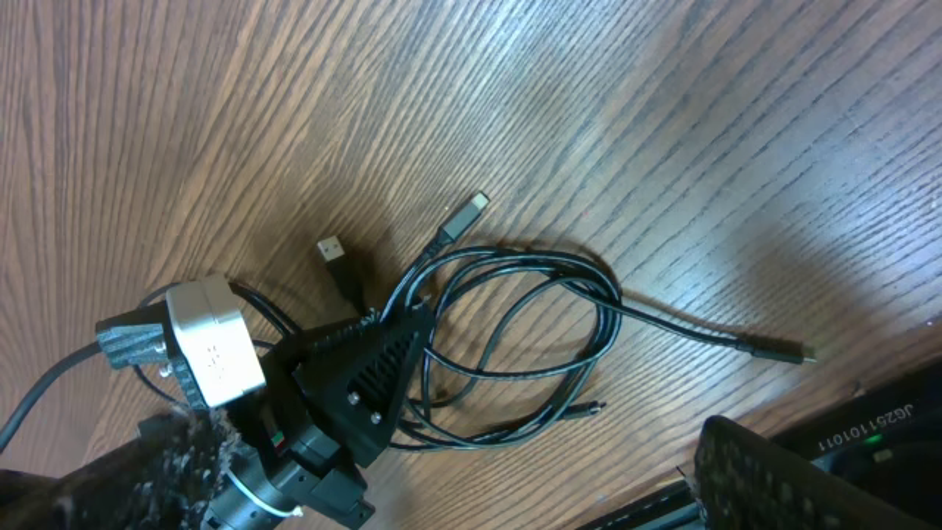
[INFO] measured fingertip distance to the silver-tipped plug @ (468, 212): 174 millimeters
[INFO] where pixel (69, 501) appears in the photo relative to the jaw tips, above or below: below
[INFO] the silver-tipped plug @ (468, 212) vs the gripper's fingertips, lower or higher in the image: higher
